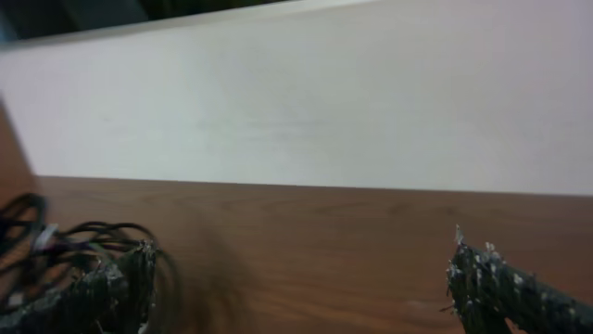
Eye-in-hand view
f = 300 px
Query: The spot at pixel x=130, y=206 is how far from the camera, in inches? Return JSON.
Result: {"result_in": 25.5}
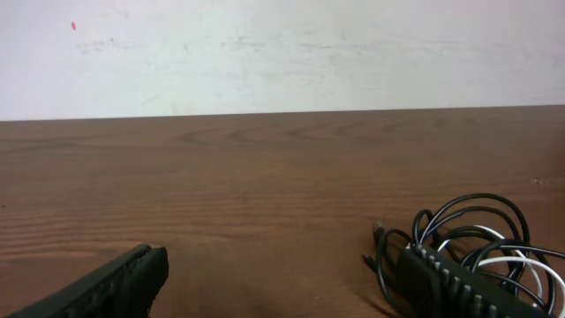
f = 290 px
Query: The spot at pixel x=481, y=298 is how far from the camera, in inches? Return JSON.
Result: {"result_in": 2.4}
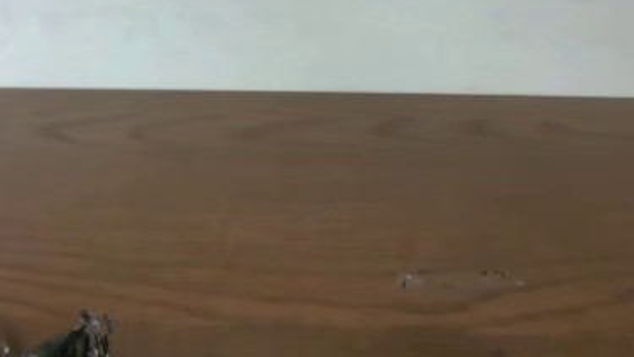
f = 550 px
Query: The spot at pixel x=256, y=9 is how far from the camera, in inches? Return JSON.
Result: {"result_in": 23.0}
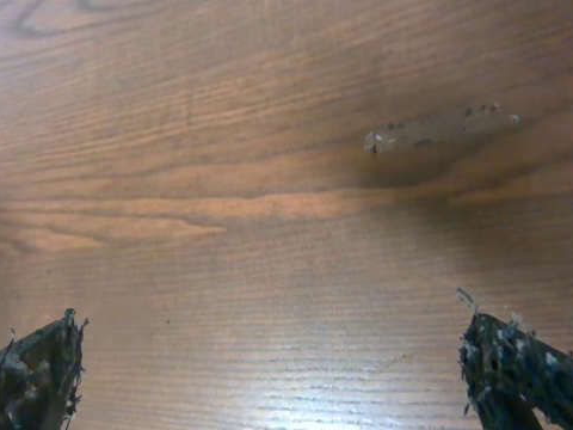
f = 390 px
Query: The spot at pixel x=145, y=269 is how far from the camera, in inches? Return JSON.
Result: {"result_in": 10.8}
